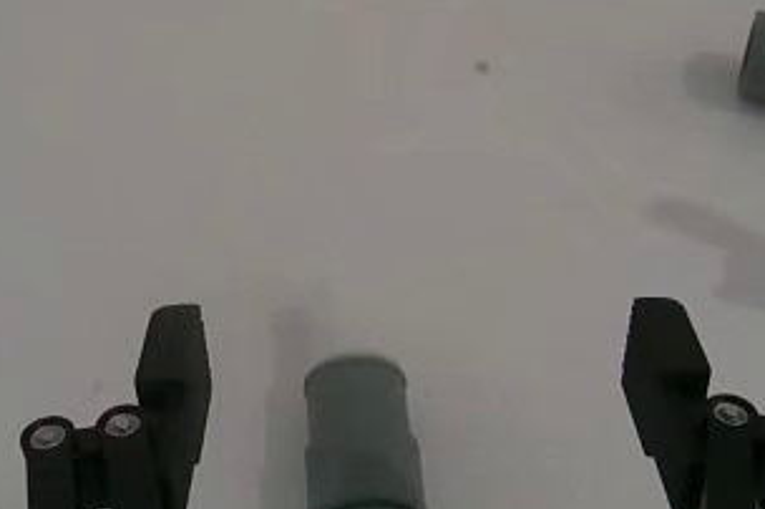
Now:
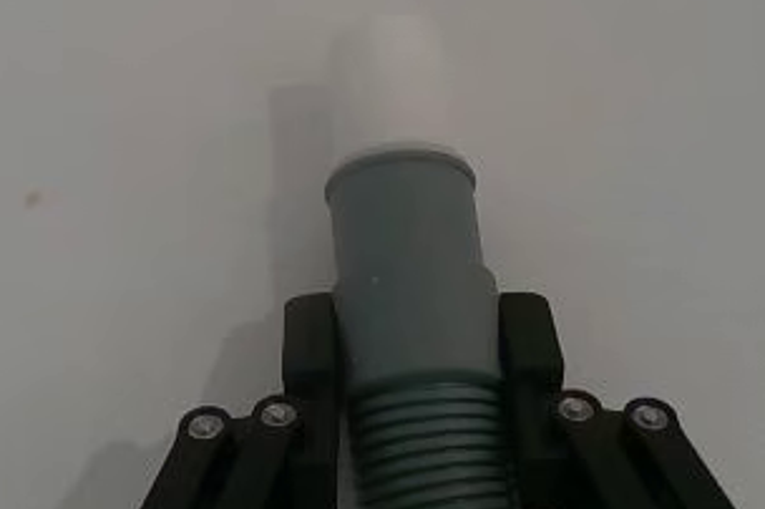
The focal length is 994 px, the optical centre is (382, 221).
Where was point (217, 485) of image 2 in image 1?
on the gripper
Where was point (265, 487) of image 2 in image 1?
on the gripper
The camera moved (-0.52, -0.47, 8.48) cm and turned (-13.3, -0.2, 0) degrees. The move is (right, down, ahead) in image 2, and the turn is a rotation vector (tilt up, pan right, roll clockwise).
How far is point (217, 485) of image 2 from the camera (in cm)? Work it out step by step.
Match in image 1: it moves with the camera, so can't triangulate
Depth by eye ≈ 13.7 cm
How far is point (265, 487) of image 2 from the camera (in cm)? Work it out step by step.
Match in image 1: it moves with the camera, so can't triangulate
Depth by eye ≈ 12.9 cm
